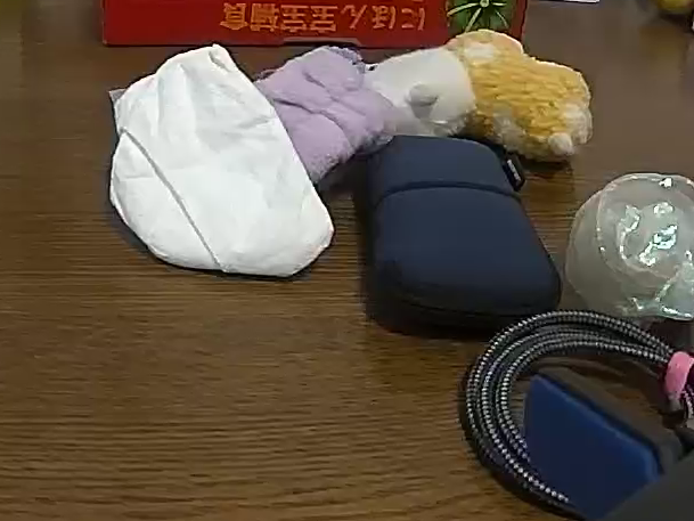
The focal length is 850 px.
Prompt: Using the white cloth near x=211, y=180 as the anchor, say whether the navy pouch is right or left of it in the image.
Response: Right

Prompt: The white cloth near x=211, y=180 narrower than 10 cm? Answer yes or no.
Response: Yes

